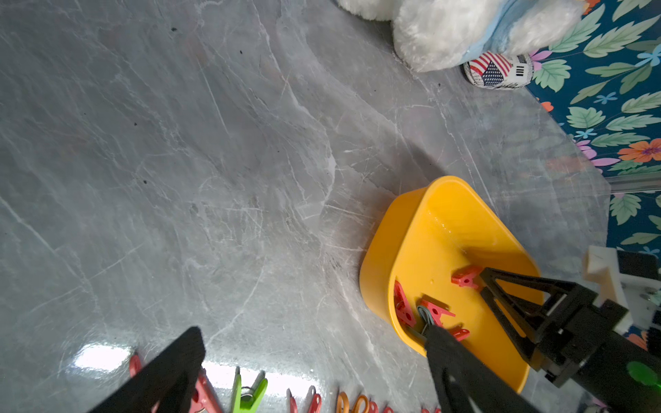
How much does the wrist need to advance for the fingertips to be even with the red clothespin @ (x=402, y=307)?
approx. 0.128 m
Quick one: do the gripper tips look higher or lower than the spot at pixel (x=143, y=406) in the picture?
higher
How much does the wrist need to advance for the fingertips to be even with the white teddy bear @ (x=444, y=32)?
approx. 0.141 m
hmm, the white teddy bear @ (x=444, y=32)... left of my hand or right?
right
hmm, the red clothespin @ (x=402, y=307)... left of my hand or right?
right
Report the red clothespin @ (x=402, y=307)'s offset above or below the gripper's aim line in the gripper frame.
0.130 m down
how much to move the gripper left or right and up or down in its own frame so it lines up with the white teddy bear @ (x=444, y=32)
0.090 m right, then 0.119 m up
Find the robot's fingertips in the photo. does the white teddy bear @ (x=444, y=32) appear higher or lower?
higher
